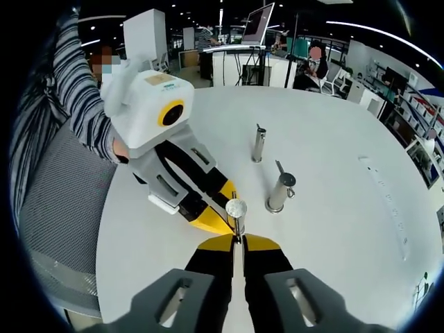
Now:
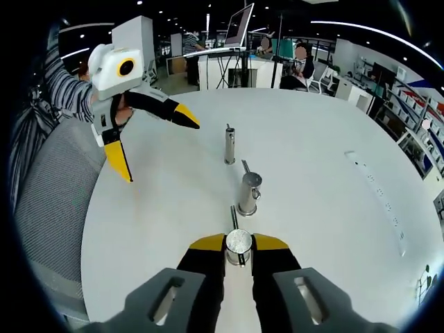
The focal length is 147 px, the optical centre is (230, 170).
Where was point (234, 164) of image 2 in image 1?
[261, 163]
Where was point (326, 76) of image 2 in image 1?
[339, 77]
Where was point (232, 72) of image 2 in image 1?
[246, 68]
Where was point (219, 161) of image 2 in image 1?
[246, 159]
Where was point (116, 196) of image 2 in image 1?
[139, 189]
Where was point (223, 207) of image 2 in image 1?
[252, 204]
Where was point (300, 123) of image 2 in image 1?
[319, 125]
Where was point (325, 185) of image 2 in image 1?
[342, 188]
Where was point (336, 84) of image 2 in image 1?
[349, 86]
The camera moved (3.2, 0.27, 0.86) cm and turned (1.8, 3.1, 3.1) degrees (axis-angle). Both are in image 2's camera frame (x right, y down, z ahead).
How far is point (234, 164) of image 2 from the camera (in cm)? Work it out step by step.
Same point in image 1: (261, 163)
Lens distortion: small
Without the rotation = (261, 163) rotated by (-1.8, -3.1, -3.1) degrees = (252, 166)
Shift in x = 252 - 234 = 18 px
Pixels from centre = 252 - 230 = 22 px
Depth = (focal length * move right - pixels from centre * move ahead) / shift = (147 * 3.2 - 22 * 0.86) / 18 = (470.4 - 18.92) / 18 = 451.48 / 18 = 25.1 cm
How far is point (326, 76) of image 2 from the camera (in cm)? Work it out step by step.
Same point in image 1: (339, 77)
Lens distortion: too large to triangulate
Depth: about 240.2 cm
